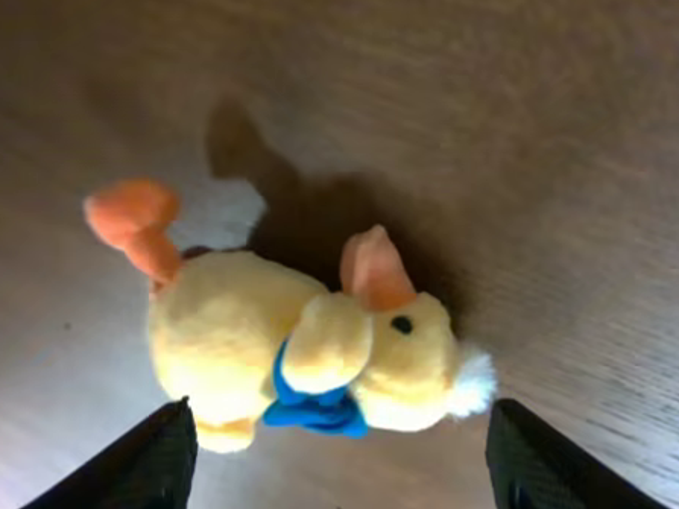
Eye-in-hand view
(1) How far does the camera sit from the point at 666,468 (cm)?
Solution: 18.3
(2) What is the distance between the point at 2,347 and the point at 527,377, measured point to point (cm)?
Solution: 33.3
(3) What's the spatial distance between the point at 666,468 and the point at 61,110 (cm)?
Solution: 29.4
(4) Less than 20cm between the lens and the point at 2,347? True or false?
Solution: False.
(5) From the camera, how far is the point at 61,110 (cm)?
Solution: 22.6
